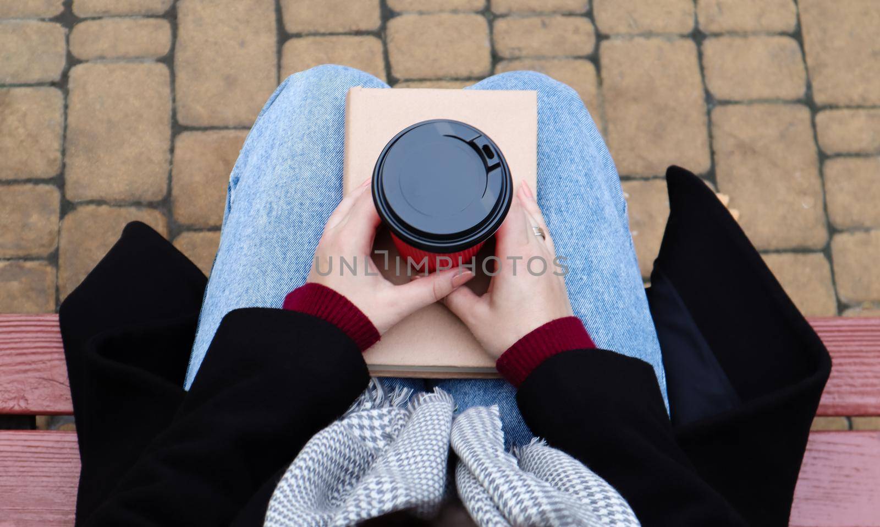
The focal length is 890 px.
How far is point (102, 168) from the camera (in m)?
1.004
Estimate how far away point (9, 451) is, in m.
0.679
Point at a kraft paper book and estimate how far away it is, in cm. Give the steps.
Location: (366, 143)
Opposite edges: (427, 375), (443, 90)
Span in pixels = sqrt((443 - 427)**2 + (375 - 90)**2) = 285 px
True span ~ 21.2 cm
Depth = focal length * true span / span in pixels = 890 * 21.2 / 285 = 66.2 cm
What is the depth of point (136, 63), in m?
1.030
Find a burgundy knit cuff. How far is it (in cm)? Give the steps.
Location: (334, 312)
Opposite edges: (293, 290), (378, 337)
Span in pixels = sqrt((378 - 293)**2 + (337 - 290)**2) = 97 px
True span ~ 6.7 cm
Depth = focal length * true span / span in pixels = 890 * 6.7 / 97 = 61.5 cm
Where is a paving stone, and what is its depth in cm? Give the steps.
Location: (770, 173)
Opposite edges: (746, 106), (800, 246)
Span in pixels = sqrt((800 - 746)**2 + (246 - 106)**2) = 150 px
True span ~ 17.4 cm
Depth = focal length * true span / span in pixels = 890 * 17.4 / 150 = 103.2 cm
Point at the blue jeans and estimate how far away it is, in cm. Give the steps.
Location: (312, 189)
Opposite edges: (228, 192), (633, 249)
Span in pixels = sqrt((633 - 228)**2 + (249 - 192)**2) = 409 px
True span ~ 32.3 cm
Depth = focal length * true span / span in pixels = 890 * 32.3 / 409 = 70.3 cm
